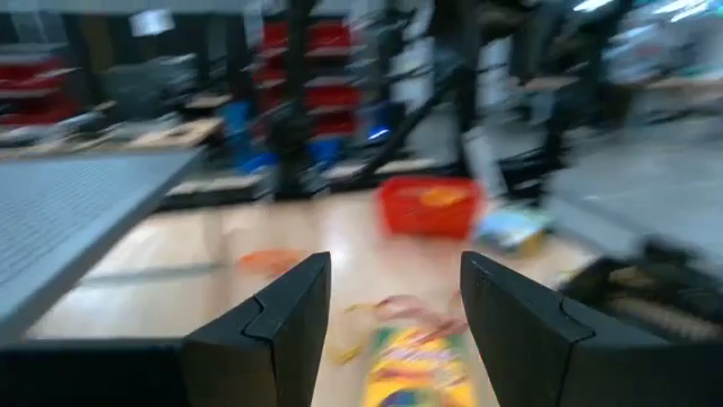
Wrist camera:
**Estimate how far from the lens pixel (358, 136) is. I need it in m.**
Roughly 3.86 meters

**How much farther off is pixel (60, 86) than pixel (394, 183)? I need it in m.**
Roughly 2.48 meters

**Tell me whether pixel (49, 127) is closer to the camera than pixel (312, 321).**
No

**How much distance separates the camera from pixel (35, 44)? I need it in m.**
Roughly 3.00 meters

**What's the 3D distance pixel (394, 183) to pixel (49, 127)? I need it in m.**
Roughly 2.14 meters

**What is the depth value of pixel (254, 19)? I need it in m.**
Roughly 3.28 meters

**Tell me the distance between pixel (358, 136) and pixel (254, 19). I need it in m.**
Roughly 1.45 meters

